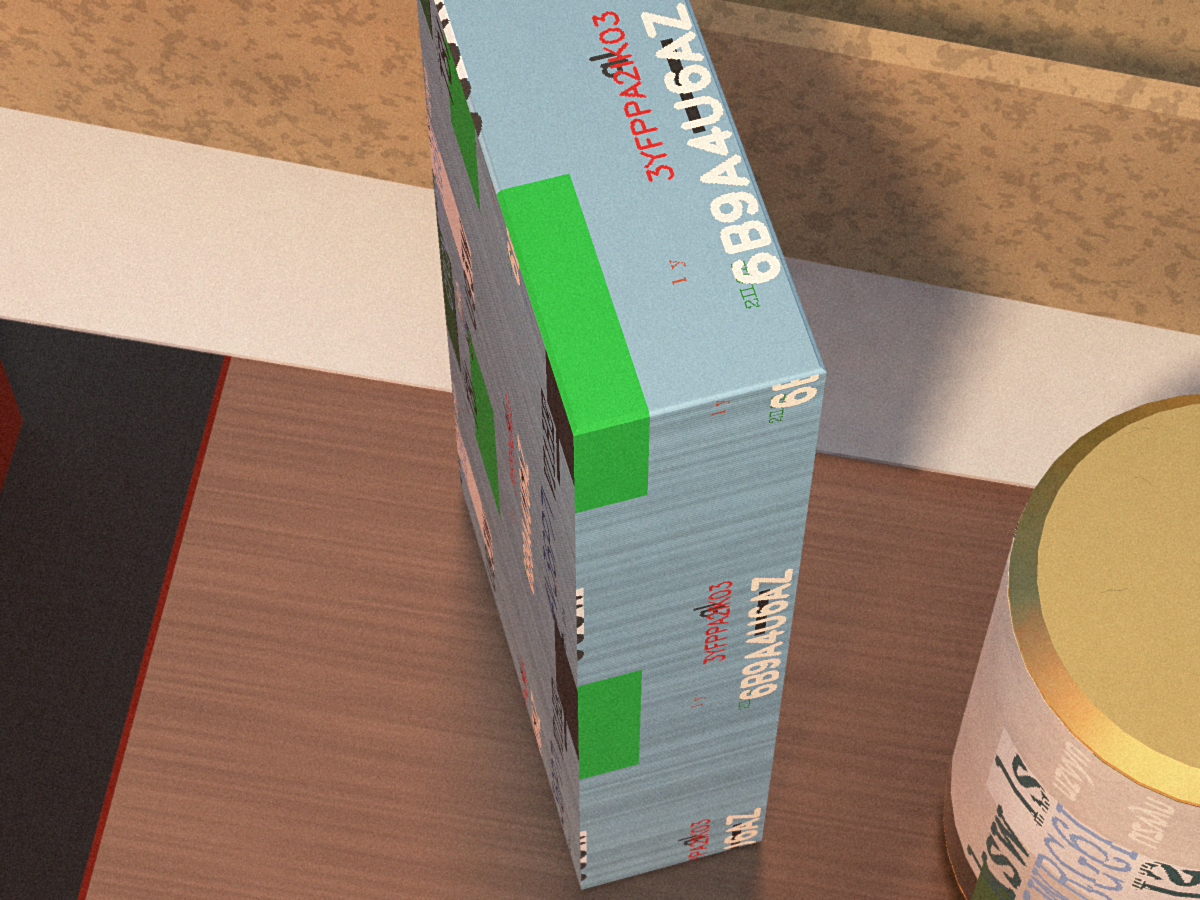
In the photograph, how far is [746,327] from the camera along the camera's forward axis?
0.41m

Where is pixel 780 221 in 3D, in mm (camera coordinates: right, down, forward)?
(37, -47, 613)

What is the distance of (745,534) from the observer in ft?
1.45

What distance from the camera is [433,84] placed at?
0.46 m

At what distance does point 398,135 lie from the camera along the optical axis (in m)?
0.62

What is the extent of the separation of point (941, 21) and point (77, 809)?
86.4cm

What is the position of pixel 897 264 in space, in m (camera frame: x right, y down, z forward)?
(0.062, -0.039, 0.617)

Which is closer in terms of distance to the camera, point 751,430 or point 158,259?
point 751,430

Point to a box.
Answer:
(623, 409)

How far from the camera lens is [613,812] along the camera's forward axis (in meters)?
0.53

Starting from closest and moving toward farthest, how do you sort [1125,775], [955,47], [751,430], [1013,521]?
[751,430], [1125,775], [955,47], [1013,521]

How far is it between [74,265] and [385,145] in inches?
2.77

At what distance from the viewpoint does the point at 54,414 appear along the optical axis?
1505 mm

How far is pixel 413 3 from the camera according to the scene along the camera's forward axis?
574mm

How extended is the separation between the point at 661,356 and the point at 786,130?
189 millimetres

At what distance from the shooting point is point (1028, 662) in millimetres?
466

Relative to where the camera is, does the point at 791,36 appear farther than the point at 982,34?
No

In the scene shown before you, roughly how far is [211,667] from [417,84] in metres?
0.12
